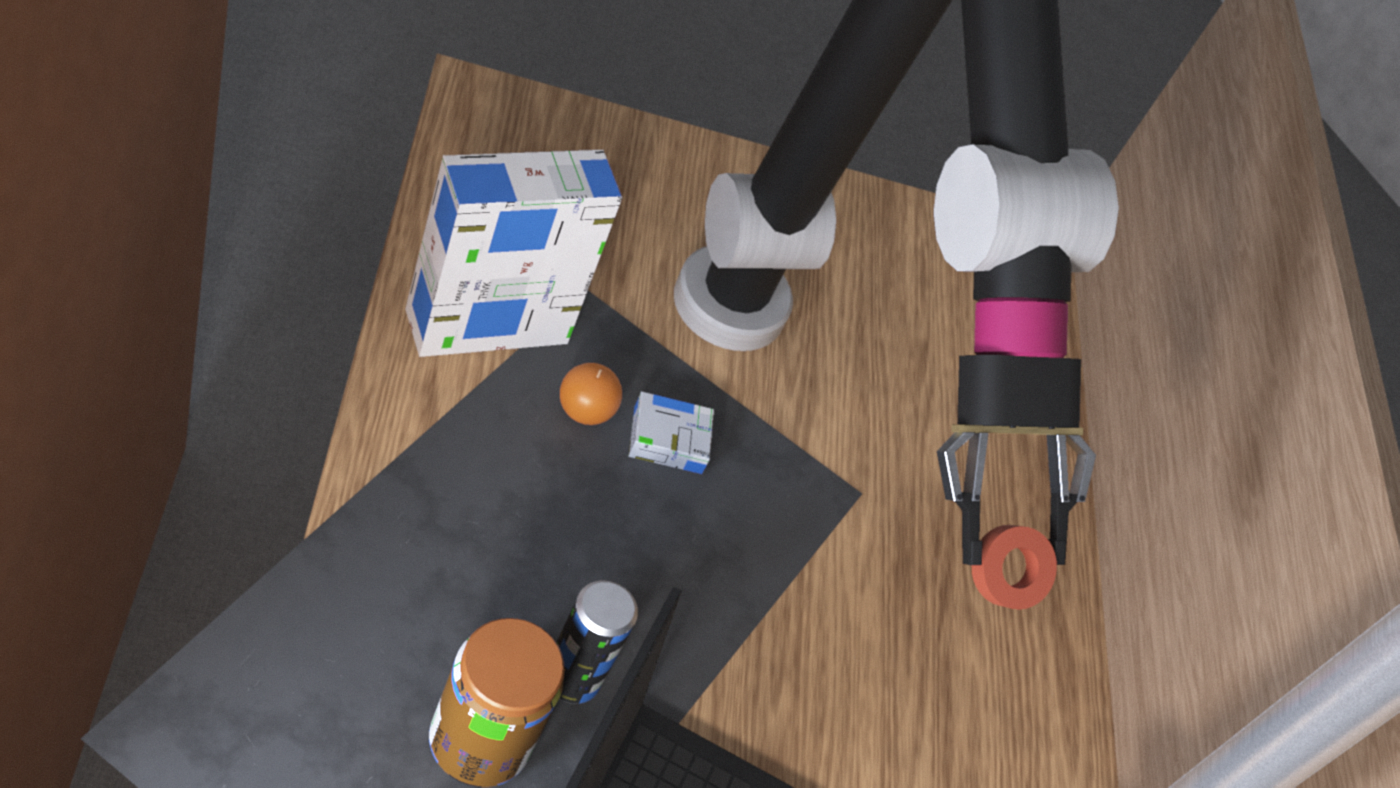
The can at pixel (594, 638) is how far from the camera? 1.4 m.
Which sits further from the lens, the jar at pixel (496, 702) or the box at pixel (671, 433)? The box.
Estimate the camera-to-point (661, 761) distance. 1.5 m.
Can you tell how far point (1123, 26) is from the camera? 4.0 m.
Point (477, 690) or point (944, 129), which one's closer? Point (477, 690).
